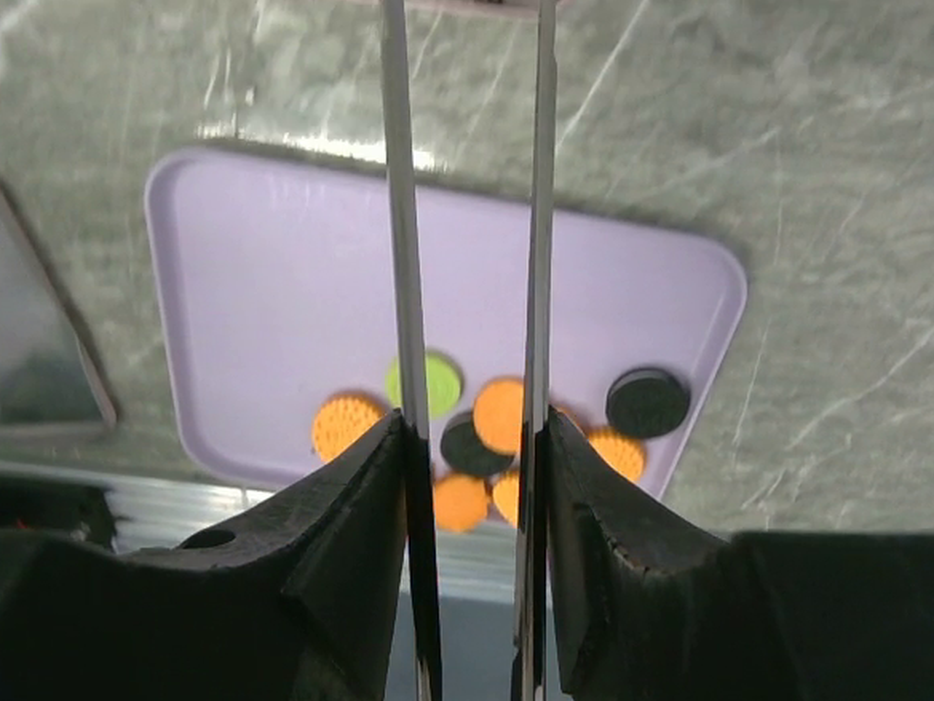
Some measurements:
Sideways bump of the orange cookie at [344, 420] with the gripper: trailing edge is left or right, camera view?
Right
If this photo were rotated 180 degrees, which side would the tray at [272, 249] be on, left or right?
Right
